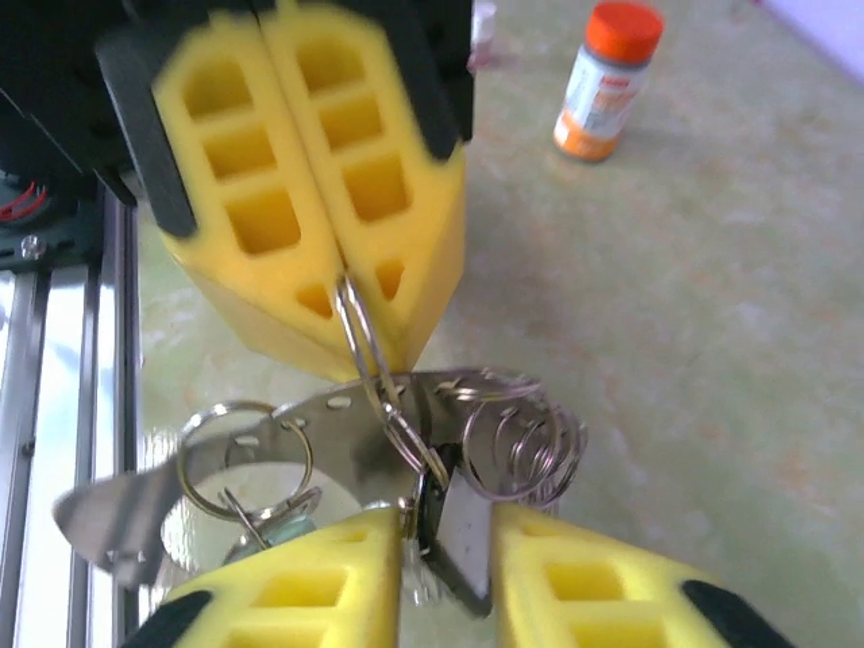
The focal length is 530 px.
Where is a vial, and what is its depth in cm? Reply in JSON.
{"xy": [625, 30], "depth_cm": 35.5}
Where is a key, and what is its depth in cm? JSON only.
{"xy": [454, 516], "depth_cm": 9.2}
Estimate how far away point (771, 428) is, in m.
0.318
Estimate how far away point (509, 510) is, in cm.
8.6
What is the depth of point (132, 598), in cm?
24.4
